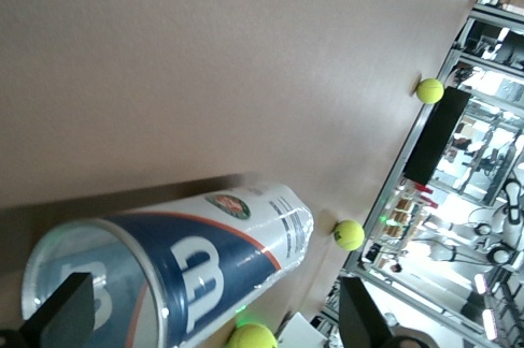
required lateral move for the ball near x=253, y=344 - Right.
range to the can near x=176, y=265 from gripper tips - 2.6 cm.
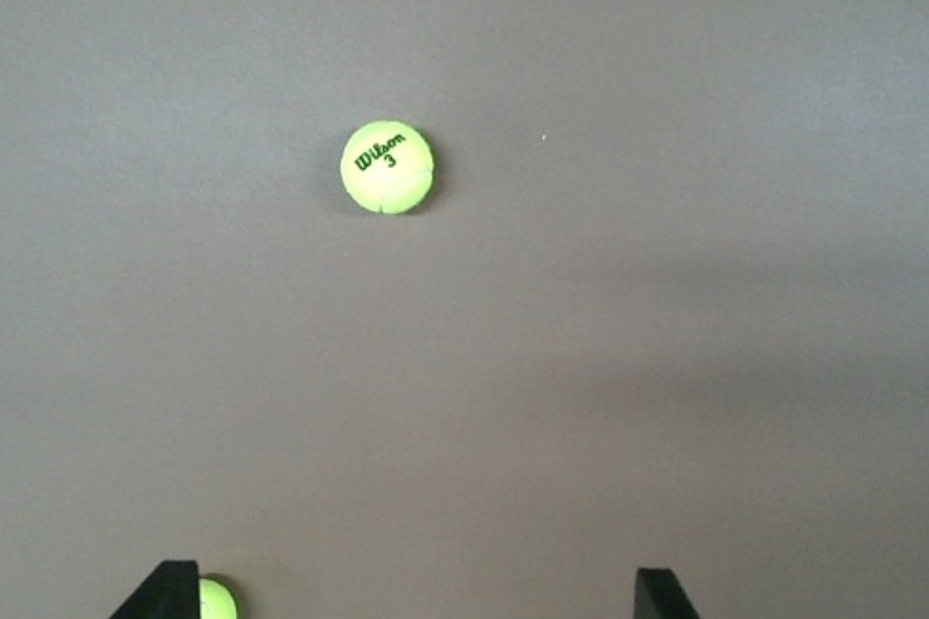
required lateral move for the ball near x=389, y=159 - Left.
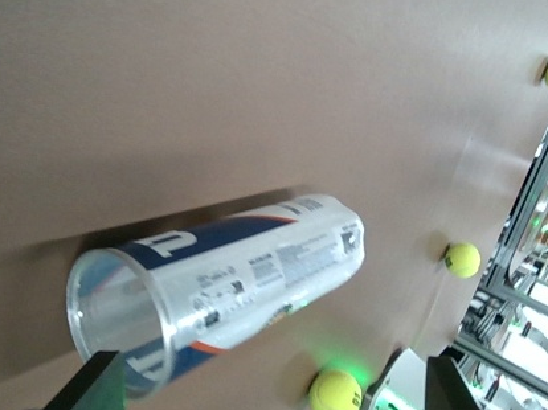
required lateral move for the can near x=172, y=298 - Left.
